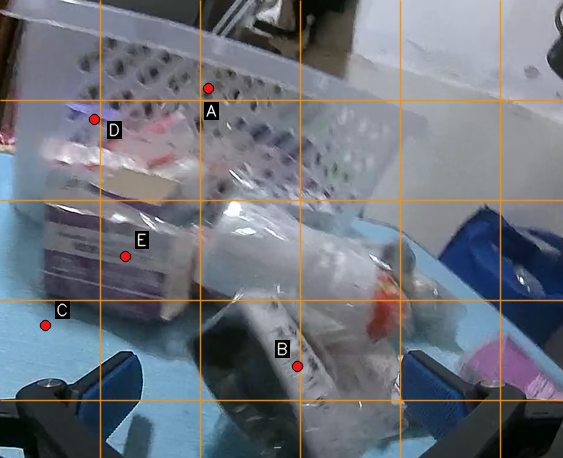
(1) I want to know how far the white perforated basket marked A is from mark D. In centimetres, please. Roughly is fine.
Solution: 6 cm
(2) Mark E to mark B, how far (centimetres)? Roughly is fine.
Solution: 10 cm
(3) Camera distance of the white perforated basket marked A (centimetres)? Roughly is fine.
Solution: 24 cm
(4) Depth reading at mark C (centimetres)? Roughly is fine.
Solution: 17 cm
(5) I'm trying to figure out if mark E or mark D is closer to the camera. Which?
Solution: mark E
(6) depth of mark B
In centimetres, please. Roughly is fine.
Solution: 12 cm
